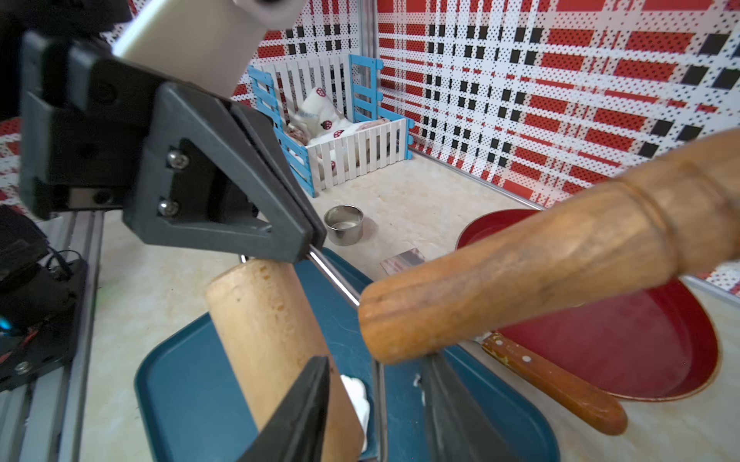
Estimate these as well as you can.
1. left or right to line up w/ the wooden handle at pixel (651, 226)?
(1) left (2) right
2
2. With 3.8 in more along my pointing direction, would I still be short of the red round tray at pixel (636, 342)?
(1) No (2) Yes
2
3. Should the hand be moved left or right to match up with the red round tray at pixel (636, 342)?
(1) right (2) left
1
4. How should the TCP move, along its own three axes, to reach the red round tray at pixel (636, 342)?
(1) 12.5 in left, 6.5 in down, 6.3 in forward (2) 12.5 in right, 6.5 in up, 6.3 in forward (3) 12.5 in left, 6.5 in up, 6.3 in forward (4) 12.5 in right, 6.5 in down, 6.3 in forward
4
